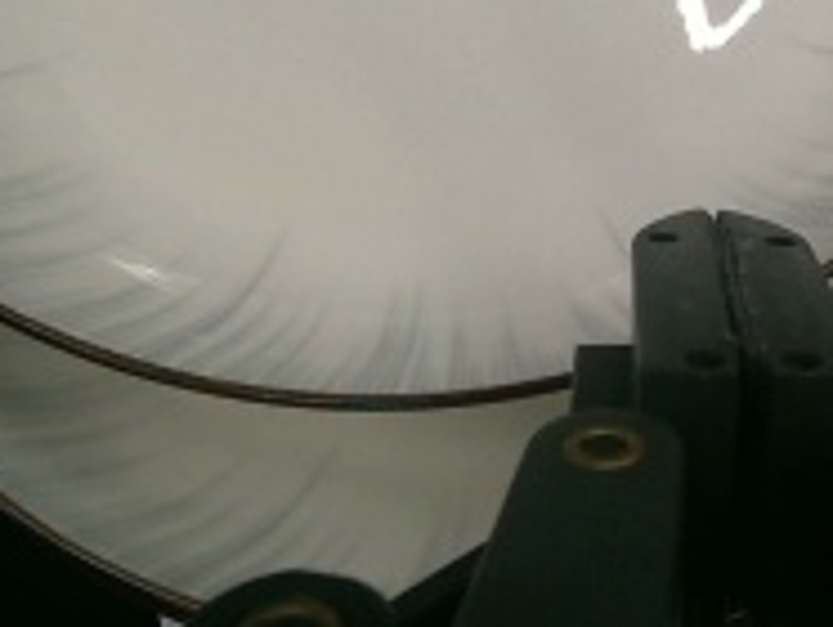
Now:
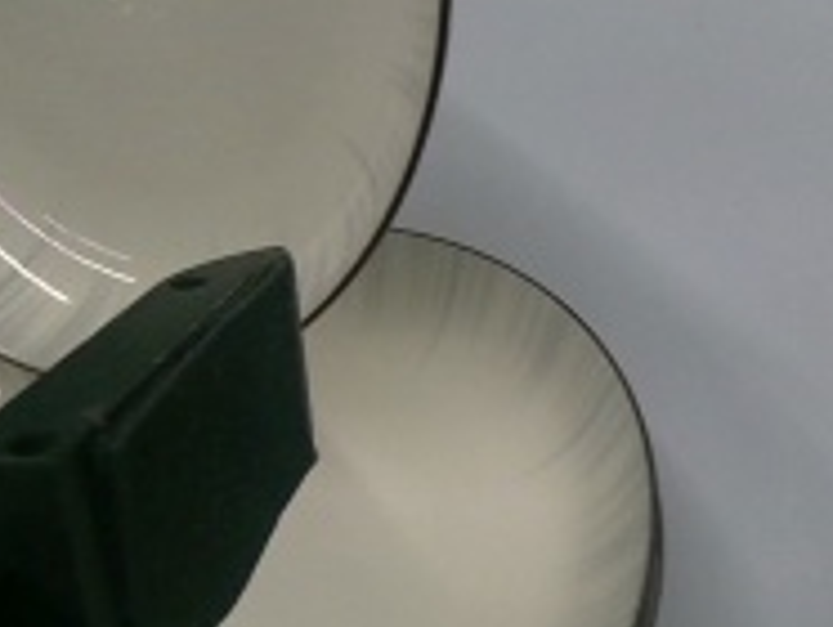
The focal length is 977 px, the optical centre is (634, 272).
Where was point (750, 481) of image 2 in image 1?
out of view
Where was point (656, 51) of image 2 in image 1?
out of view
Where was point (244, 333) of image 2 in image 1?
on the gripper
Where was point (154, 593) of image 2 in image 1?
on the gripper
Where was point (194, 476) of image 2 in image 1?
on the gripper
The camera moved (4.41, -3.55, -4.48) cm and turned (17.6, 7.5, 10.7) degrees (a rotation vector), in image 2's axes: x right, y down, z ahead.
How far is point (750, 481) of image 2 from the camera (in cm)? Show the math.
In image 1: out of view, so can't triangulate
Depth ≈ 23.7 cm
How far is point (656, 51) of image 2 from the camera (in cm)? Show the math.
In image 1: out of view, so can't triangulate
Depth ≈ 39.7 cm
